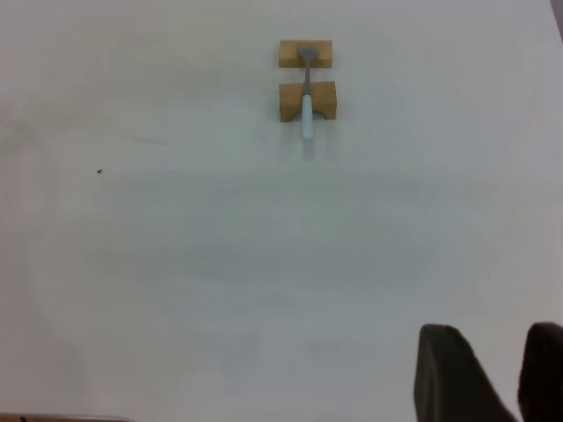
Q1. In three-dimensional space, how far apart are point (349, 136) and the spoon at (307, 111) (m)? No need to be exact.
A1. About 0.06 m

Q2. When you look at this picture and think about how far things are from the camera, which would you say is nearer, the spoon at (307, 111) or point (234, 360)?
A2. Point (234, 360)

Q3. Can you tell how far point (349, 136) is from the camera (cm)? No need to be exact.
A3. About 58 cm

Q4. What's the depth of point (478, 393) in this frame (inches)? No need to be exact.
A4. About 4 in

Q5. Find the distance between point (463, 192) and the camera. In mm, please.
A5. About 540 mm

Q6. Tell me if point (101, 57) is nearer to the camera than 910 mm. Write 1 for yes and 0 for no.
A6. 1

